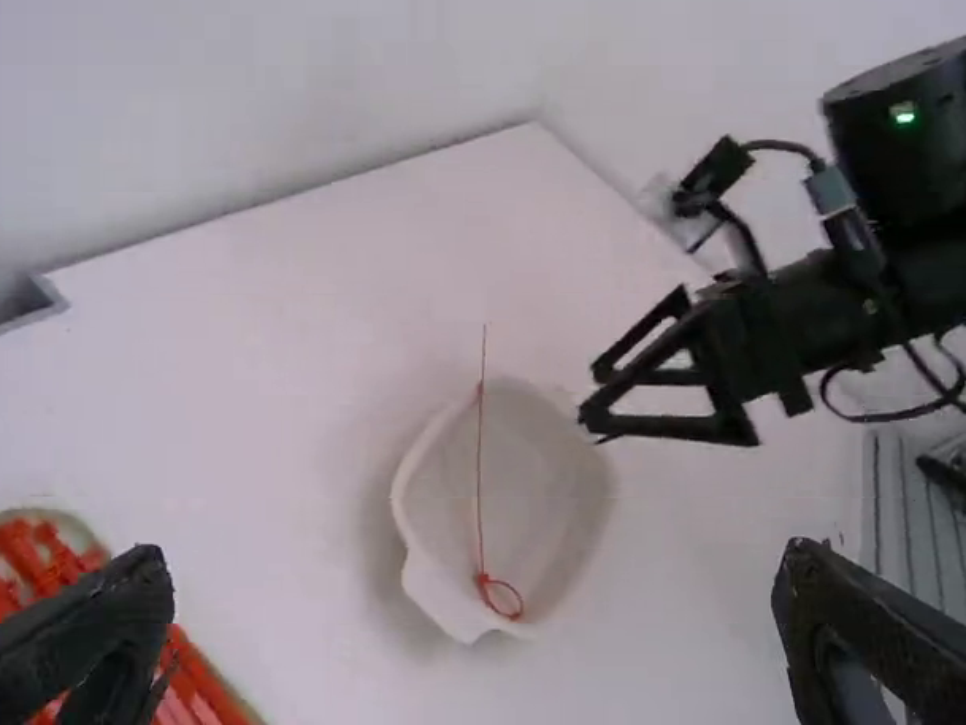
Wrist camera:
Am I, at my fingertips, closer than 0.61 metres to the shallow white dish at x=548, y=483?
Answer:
yes
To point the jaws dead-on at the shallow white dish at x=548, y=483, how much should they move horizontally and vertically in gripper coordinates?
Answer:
right: 0.060 metres; down: 0.240 metres
